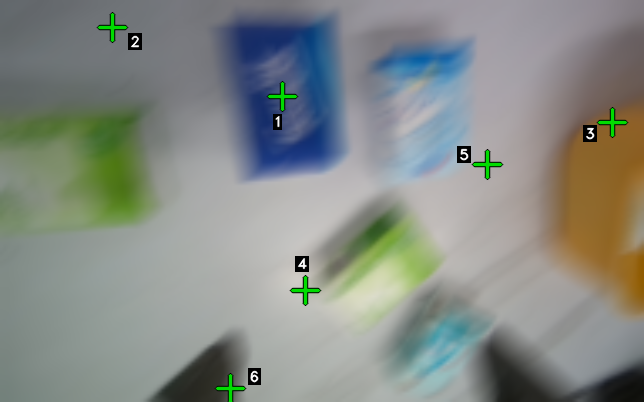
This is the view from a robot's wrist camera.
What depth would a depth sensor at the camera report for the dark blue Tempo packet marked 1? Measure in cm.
13.9
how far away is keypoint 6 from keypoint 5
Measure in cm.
21.8
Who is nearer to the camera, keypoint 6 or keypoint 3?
keypoint 6
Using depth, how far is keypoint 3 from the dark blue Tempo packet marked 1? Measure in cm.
24.6
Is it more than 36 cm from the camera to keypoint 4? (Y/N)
N
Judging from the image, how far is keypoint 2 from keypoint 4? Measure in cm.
18.8
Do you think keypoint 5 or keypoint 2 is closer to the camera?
keypoint 2
